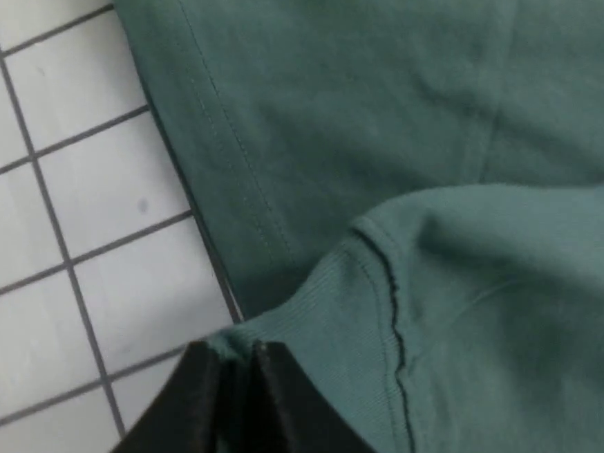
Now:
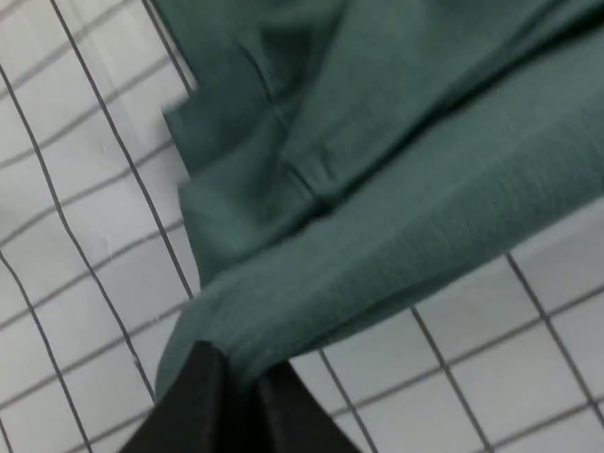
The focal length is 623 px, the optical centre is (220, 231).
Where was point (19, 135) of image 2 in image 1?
out of view
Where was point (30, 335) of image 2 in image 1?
out of view
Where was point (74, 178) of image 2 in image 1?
out of view
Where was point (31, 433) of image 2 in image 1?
out of view
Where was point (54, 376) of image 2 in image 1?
out of view
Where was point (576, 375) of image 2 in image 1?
out of view
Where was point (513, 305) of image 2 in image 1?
out of view
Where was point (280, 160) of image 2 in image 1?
out of view
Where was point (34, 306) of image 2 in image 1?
out of view
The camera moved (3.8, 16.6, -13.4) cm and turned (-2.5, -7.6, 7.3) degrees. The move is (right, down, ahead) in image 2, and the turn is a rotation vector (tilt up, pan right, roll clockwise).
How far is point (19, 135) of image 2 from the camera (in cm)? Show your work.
In image 1: out of view, so can't triangulate
Depth by eye ≈ 36.1 cm
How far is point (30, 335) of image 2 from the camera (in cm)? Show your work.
In image 1: out of view, so can't triangulate
Depth by eye ≈ 35.6 cm
